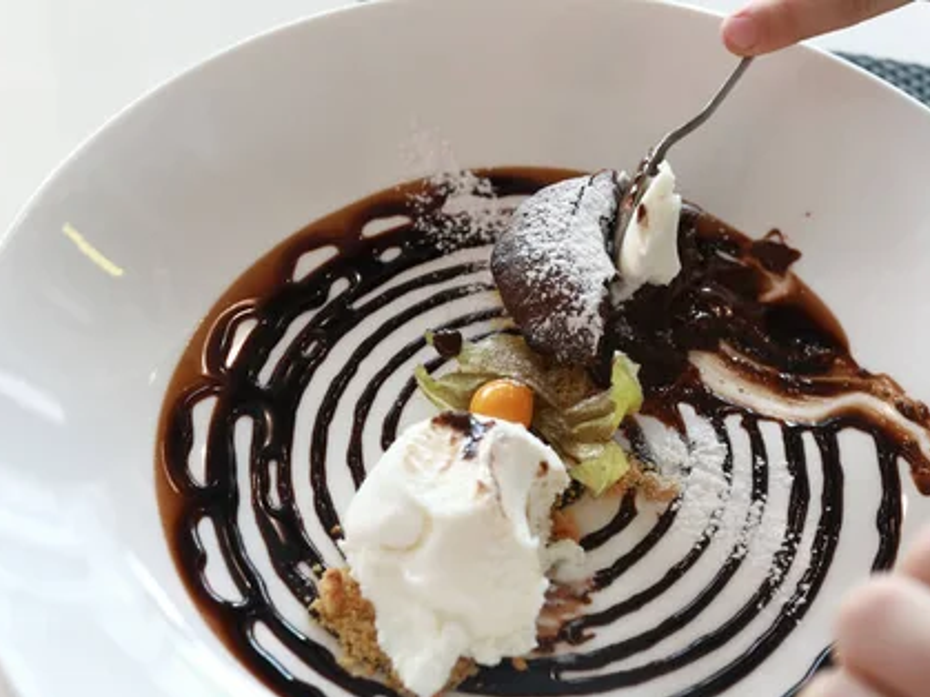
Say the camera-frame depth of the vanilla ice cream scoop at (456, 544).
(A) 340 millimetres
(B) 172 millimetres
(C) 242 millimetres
(A) 340 millimetres

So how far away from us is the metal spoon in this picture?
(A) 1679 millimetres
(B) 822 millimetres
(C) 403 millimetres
(C) 403 millimetres

